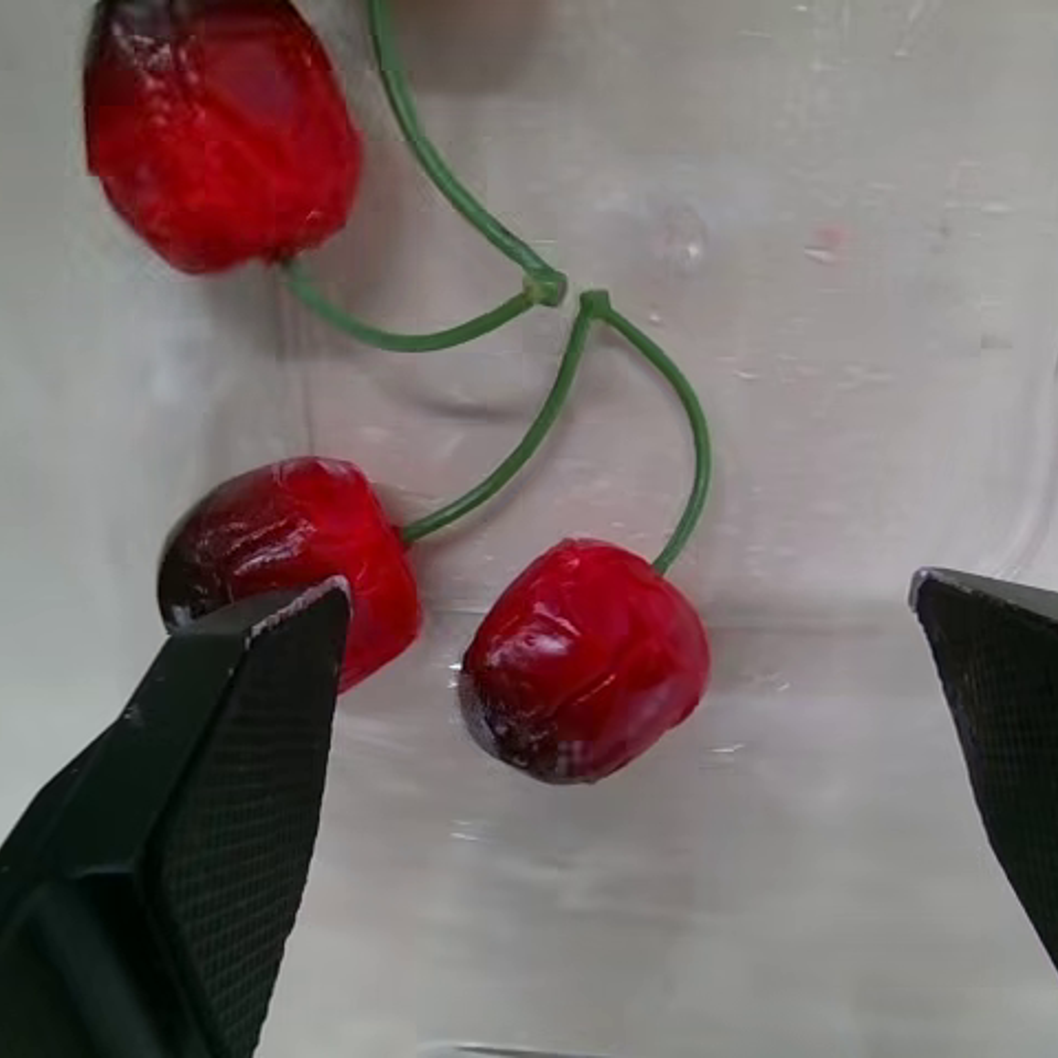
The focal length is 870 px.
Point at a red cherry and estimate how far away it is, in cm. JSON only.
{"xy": [589, 655], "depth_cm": 9.9}
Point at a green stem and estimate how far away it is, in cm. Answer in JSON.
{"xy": [545, 281], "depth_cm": 11.0}
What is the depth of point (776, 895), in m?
0.13
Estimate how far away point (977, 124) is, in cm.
10.2
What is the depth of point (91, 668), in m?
0.13
